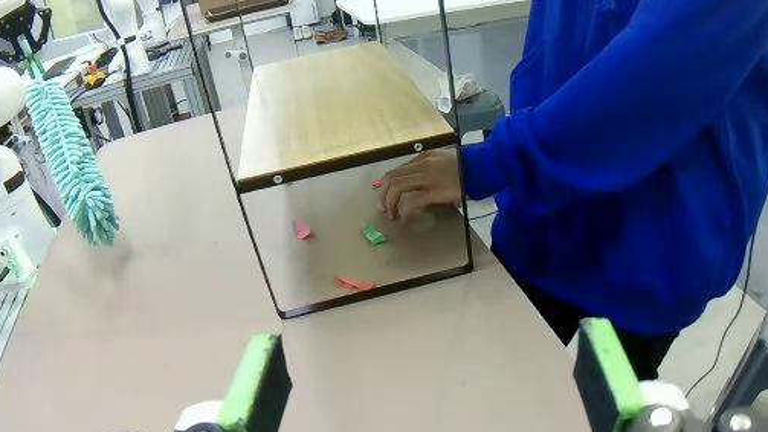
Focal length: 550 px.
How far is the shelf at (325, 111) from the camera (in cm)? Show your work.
Physical size ≈ 19.9 cm
Endpoints: (244, 131), (420, 89)
Size in pixels = √((420 - 244)² + (131 - 89)²) = 181 px
Depth = focal length × physical size / size in pixels = 550 × 19.9 / 181 = 60.5 cm
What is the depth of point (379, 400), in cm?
43.6
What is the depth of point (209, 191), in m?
0.821
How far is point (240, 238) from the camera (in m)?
0.689
